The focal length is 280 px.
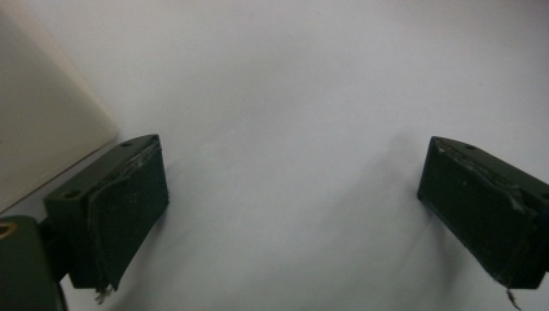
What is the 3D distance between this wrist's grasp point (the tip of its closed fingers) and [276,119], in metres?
0.019

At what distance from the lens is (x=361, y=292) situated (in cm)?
8.7

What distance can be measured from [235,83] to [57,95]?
0.201ft

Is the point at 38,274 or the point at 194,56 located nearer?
the point at 38,274

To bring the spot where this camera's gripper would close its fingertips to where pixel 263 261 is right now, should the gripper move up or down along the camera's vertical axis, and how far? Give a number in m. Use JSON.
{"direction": "down", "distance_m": 0.032}

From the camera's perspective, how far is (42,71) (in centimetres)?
7.1

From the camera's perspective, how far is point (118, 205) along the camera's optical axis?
6.3 centimetres

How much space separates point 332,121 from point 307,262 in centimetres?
5.5

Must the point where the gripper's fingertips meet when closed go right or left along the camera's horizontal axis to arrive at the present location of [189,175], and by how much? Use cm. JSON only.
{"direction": "left", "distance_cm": 4.0}

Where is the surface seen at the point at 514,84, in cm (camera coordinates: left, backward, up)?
(-10.7, -12.4, 3.2)

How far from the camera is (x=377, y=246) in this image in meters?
0.093

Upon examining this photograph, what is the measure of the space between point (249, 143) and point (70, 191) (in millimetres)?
61

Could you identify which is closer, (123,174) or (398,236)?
(123,174)

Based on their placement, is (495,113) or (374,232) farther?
(495,113)

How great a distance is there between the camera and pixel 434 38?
134mm

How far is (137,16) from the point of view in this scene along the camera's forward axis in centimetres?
13.2

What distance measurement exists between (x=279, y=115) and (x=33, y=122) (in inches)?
3.06

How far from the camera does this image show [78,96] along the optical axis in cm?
8.5

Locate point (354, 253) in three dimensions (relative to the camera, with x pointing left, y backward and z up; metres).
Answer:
(-0.026, -0.092, -0.032)

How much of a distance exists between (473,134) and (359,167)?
51mm

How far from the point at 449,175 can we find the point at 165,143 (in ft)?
0.311

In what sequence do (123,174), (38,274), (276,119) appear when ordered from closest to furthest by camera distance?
(38,274), (123,174), (276,119)

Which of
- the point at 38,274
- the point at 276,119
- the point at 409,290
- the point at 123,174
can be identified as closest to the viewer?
the point at 38,274

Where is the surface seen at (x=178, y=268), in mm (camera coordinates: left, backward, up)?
(30, -88, -36)

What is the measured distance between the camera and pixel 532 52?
5.22 inches

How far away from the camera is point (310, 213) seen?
9.7 cm

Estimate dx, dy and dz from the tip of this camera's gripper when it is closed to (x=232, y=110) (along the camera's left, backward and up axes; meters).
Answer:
(0.027, -0.001, 0.020)
